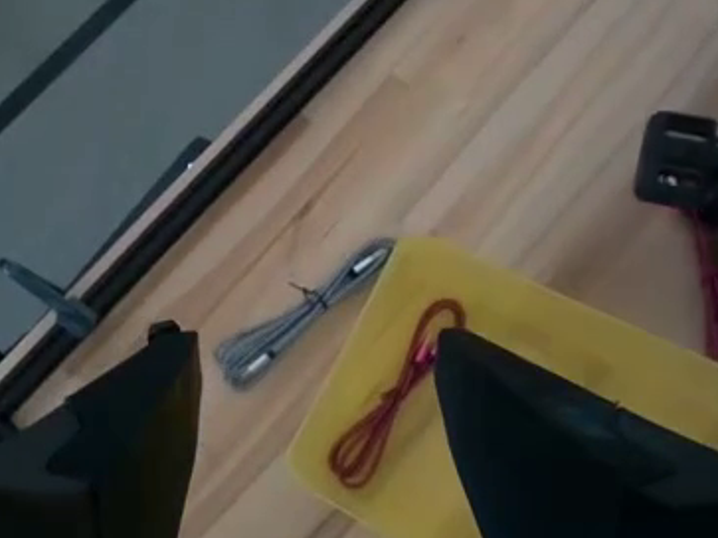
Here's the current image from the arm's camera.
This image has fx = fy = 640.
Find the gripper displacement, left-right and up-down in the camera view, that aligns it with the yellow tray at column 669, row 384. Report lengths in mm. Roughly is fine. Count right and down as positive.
[265, 182]

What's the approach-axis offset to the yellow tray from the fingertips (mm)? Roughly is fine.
288

